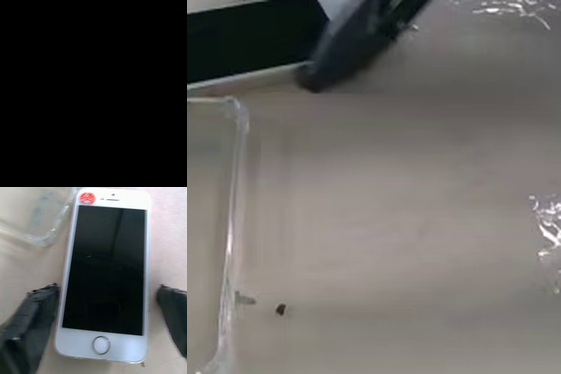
Can you measure the surface at (443, 170) to the surface at (316, 177)? Use m.
Answer:
~0.049 metres
Can you measure the surface at (417, 170) to the surface at (346, 25)? Use m.
Answer:
~0.069 metres
Can you measure the surface at (373, 28) to the surface at (263, 57)? Use m.
Answer:
~0.050 metres
How far from the camera would you say the surface at (263, 57) is? Use m.
Answer:
~0.302 metres
the camera and the surface at (346, 25) less than 0.51 metres apart? (Y/N)
Answer:
Y
What is the depth value of the surface at (373, 28)? Use m.
Answer:
~0.289 metres
I want to know how far the surface at (417, 170) is from the camera. Use m.
Answer:
~0.271 metres
